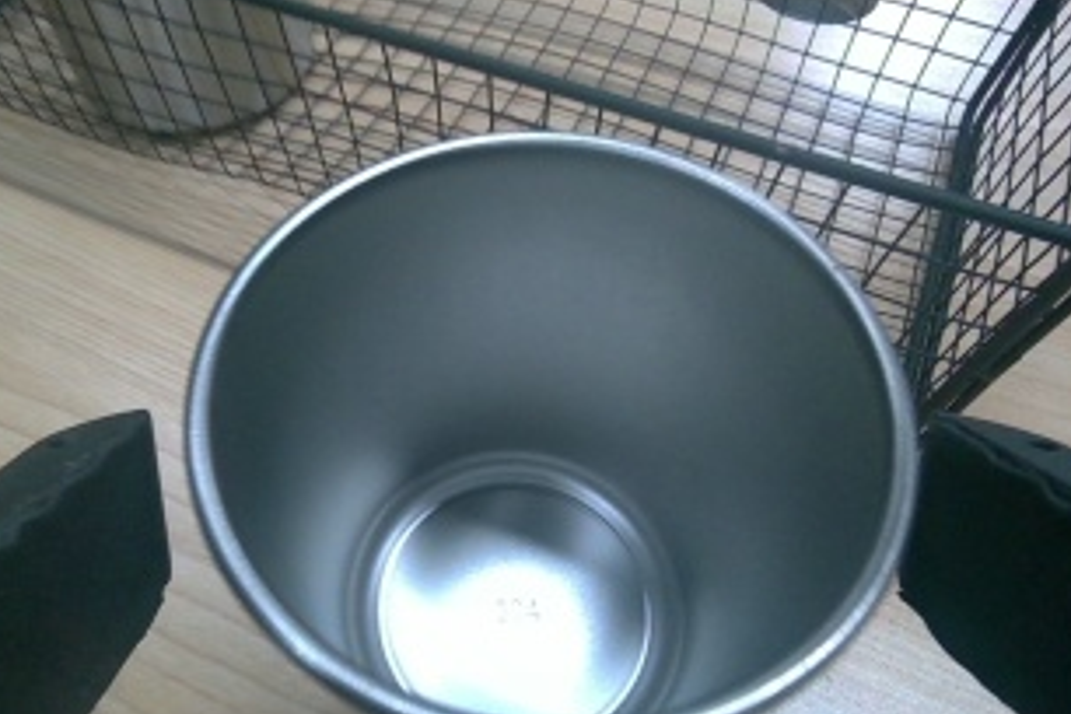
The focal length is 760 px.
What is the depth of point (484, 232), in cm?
10.2
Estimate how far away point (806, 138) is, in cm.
26.3
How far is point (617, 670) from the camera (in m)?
0.118
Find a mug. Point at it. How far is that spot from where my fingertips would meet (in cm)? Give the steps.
Where the fingertips would meet: at (524, 435), depth: about 11.2 cm
Mug: at (554, 453), depth: about 13.5 cm
Ahead = object depth - fingertip depth = 13.5 - 11.2 = 2.3 cm
Right of the fingertips: about 0.7 cm
Down from the fingertips: about 0.4 cm
Distance = sqrt(ahead^2 + right^2 + down^2) = sqrt(2.3^2 + 0.7^2 + 0.4^2) = 2.4 cm
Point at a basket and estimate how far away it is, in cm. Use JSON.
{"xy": [911, 103], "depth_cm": 27.1}
